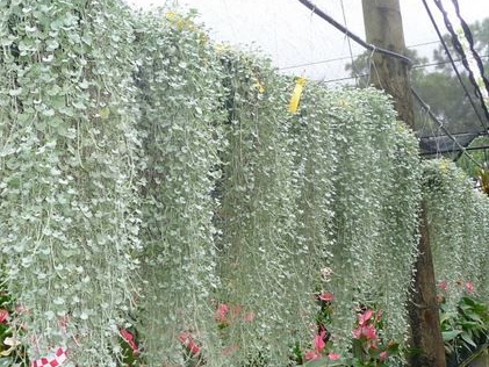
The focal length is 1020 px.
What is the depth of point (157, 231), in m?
2.362
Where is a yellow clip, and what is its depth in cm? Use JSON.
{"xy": [296, 94], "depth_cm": 277.3}
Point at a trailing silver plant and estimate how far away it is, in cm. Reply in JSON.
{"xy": [180, 223], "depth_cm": 235.7}
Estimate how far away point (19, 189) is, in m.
2.083
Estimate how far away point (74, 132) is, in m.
2.085
